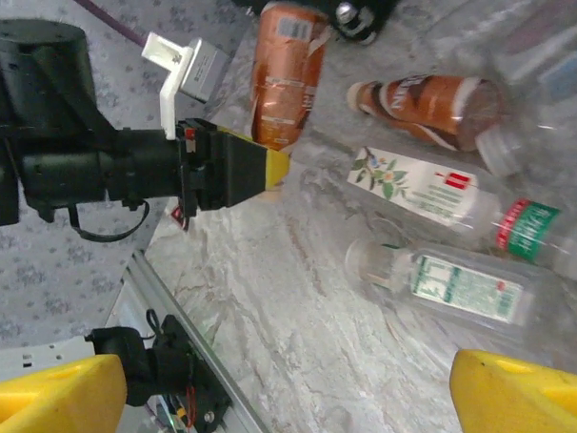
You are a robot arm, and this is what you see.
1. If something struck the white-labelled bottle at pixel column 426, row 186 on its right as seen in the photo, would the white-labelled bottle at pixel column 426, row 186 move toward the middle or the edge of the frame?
The middle
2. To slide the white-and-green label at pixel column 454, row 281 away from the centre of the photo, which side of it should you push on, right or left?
Left
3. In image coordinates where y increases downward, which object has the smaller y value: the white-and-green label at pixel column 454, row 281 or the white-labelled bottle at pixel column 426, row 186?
The white-labelled bottle
